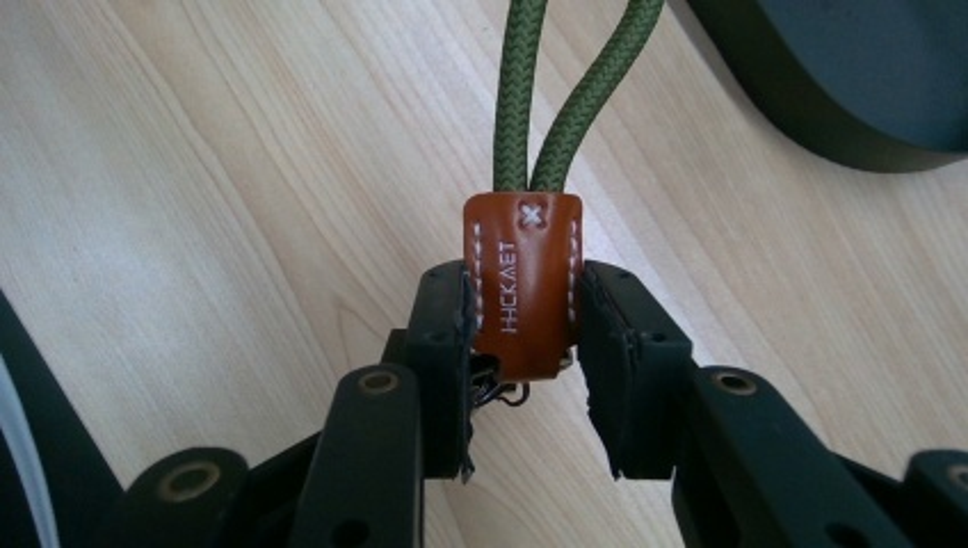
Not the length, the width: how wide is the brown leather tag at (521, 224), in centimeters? The physical width of the brown leather tag at (521, 224) comes out to 1.9 centimeters.
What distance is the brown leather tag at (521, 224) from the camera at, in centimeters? Relative to the camera, the brown leather tag at (521, 224) sits at a depth of 9.2 centimeters.
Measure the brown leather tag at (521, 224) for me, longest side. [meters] End to end, the brown leather tag at (521, 224) spans about 0.036 meters.
